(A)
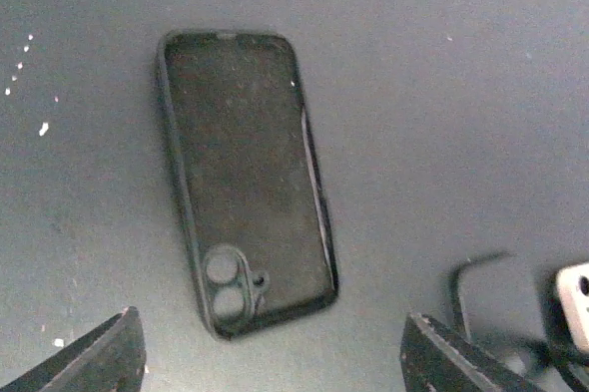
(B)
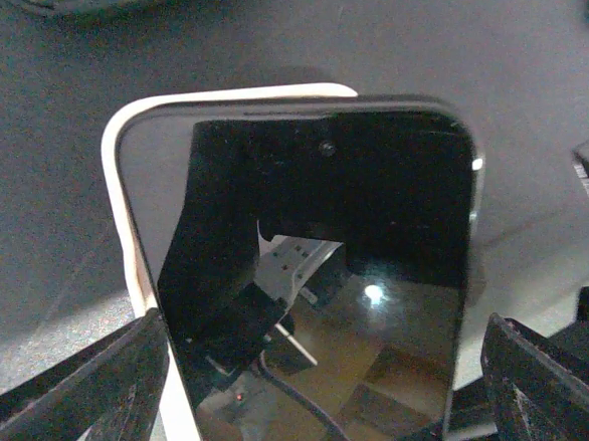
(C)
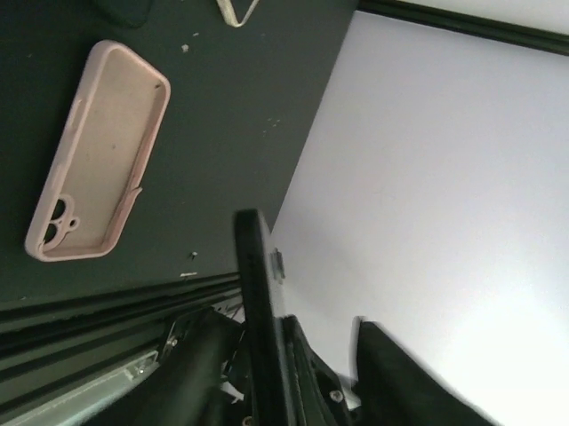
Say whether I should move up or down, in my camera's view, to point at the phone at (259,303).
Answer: up
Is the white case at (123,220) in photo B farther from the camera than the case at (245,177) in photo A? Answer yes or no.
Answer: No
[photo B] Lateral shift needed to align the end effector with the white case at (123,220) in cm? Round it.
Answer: 6 left
